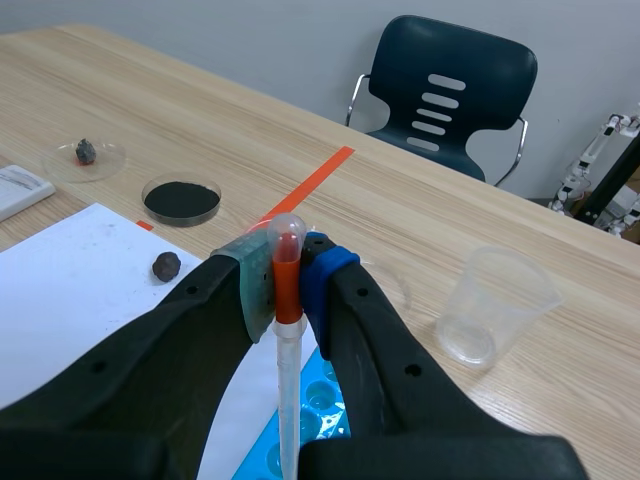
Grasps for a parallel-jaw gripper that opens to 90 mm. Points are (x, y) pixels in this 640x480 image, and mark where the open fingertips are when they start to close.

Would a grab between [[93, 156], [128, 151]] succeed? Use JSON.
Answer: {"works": false, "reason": "finger_hits_object"}

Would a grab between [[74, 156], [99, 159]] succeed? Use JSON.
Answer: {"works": true}

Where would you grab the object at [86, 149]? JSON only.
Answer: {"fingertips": [[68, 159], [105, 155]]}

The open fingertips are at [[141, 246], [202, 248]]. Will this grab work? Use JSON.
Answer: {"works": false, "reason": "misses"}

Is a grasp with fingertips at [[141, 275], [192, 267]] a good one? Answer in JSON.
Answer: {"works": true}

